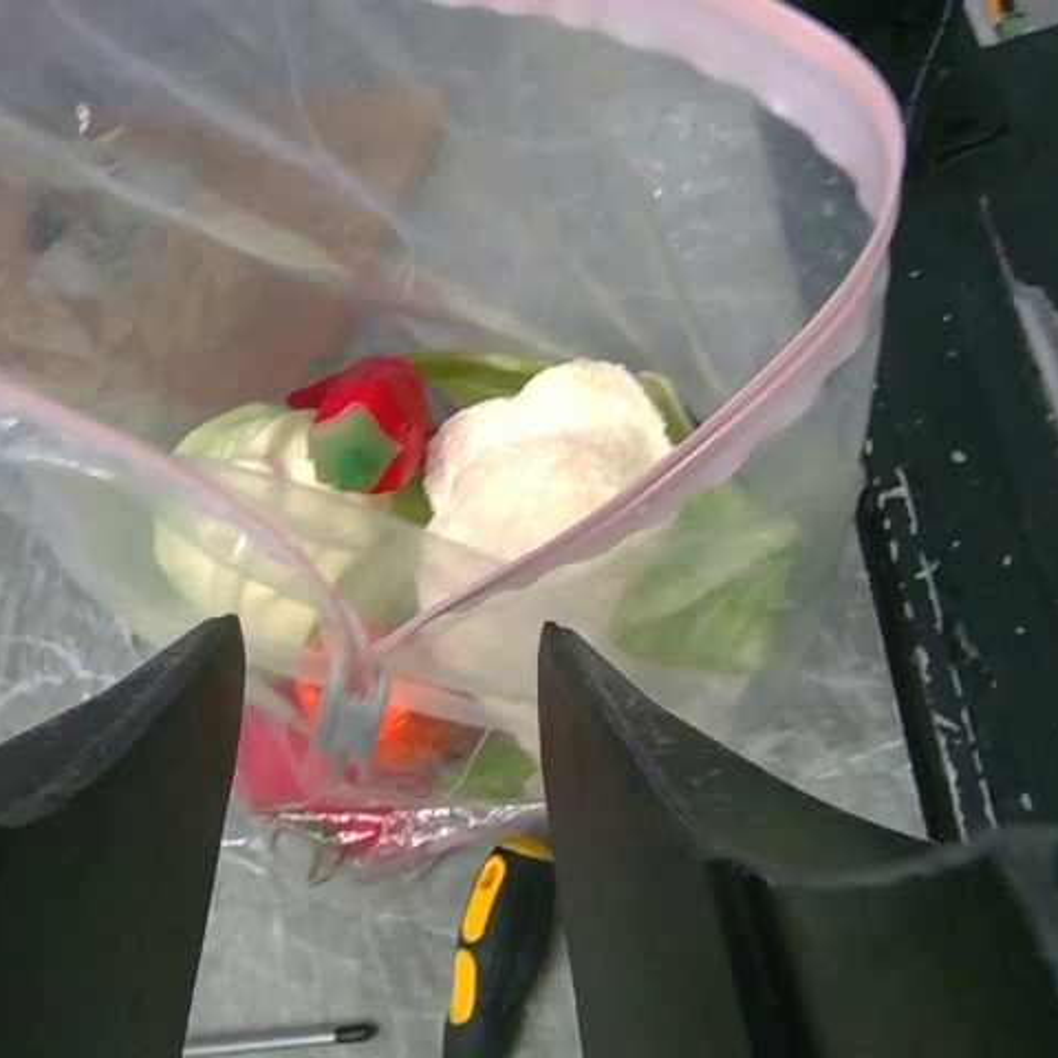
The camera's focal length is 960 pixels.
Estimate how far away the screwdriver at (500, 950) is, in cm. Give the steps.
Actual size: about 2.9 cm
Edges: (459, 941), (545, 960)
Size in the image = sqrt((545 - 459)^2 + (960 - 941)^2) = 88 px
Depth = focal length * actual size / size in the image = 960 * 2.9 / 88 = 31.6 cm
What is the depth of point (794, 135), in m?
0.162
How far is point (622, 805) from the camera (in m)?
0.084
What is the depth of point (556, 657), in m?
0.125
